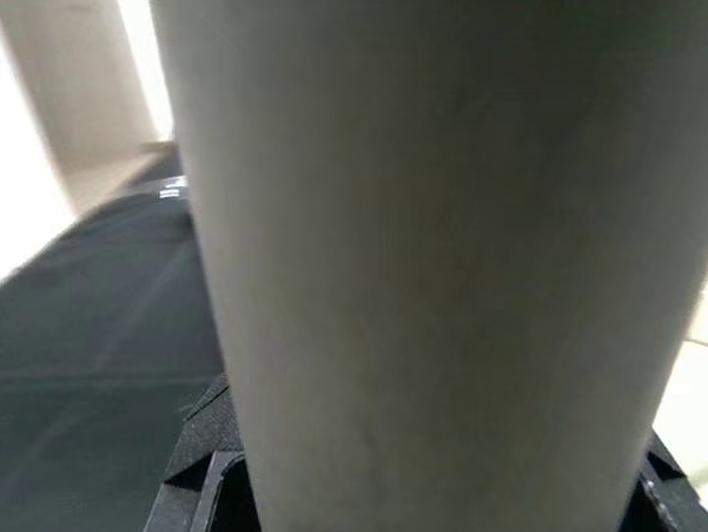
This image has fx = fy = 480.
Q1. How much farther from the viewer is the spot at <45, 424> than the spot at <414, 407>?
A1. The spot at <45, 424> is 225 mm farther back.

Q2. Depth reading at the spot at <388, 138>?
A2. Roughly 38 mm from the viewpoint.

Q3. What is the depth value of the spot at <304, 0>?
A3. That's 36 mm.

Q4. the camera and the spot at <305, 385> less than 100 mm apart? Write 1 for yes and 0 for no.
A4. 1

